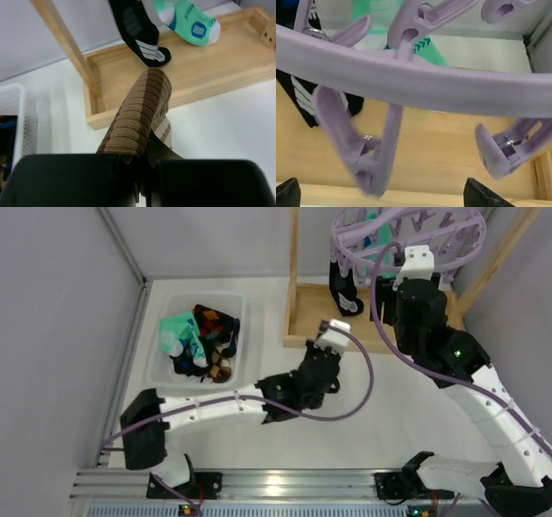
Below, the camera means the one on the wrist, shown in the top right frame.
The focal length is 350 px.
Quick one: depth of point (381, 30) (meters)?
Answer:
approximately 0.494m
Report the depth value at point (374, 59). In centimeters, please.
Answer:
approximately 10.4cm
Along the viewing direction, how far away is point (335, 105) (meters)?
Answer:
approximately 0.128m
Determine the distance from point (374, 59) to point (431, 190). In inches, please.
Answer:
approximately 18.0in
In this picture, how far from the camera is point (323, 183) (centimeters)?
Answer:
approximately 50.5cm
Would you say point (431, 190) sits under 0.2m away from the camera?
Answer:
nope
